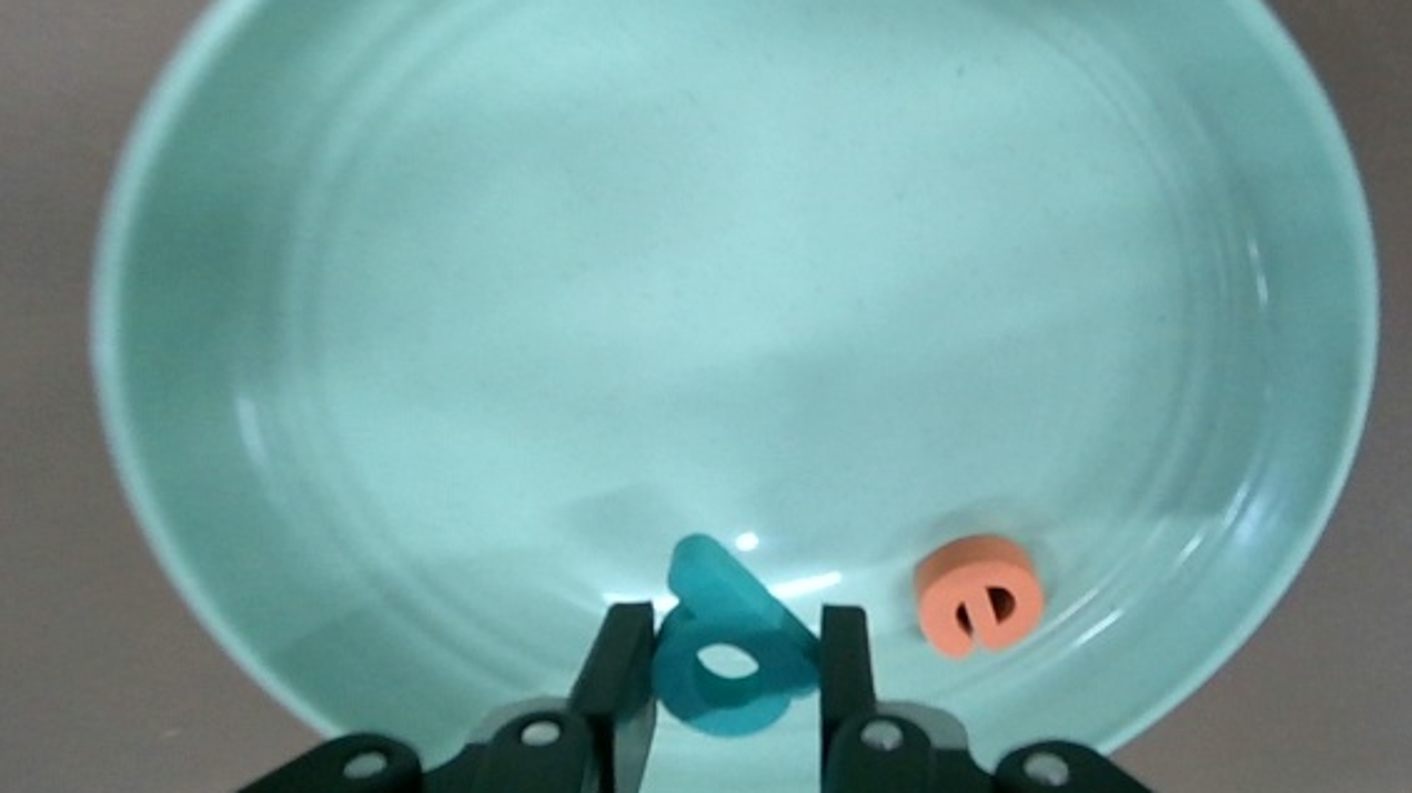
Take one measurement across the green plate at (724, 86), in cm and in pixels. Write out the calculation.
True size: about 18.3 cm
Edges: (96, 264), (1376, 276)
Apparent size = sqrt((1376 - 96)^2 + (276 - 264)^2) = 1280 px
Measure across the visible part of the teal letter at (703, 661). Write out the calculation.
True size: about 2.3 cm
Edges: (662, 704), (769, 593)
Apparent size = sqrt((769 - 662)^2 + (704 - 593)^2) = 154 px
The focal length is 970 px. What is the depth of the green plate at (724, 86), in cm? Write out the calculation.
Distance = focal length * true size / apparent size = 970 * 18.3 / 1280 = 13.9 cm
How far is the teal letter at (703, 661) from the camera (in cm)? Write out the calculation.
Distance = focal length * true size / apparent size = 970 * 2.3 / 154 = 14.5 cm
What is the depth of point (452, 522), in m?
0.183
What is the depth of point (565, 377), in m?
0.171
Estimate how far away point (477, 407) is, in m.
0.173
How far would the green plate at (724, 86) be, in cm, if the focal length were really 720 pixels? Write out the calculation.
Distance = focal length * true size / apparent size = 720 * 18.3 / 1280 = 10.3 cm
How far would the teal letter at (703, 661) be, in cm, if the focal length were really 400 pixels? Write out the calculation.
Distance = focal length * true size / apparent size = 400 * 2.3 / 154 = 6.0 cm
